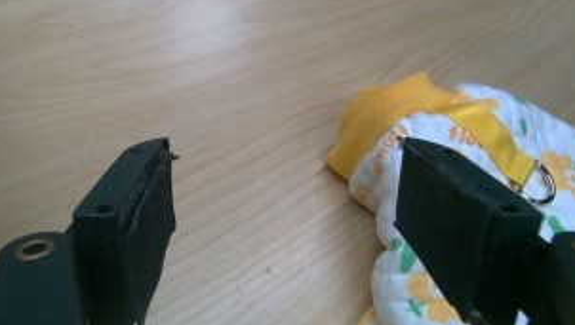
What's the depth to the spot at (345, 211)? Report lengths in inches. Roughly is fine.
9 in
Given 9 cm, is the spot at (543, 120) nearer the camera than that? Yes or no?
no
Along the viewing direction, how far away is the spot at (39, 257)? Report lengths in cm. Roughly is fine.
6 cm
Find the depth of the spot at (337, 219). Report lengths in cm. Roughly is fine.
23 cm
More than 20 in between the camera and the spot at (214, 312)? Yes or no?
no
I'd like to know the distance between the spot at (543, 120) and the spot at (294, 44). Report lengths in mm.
165 mm
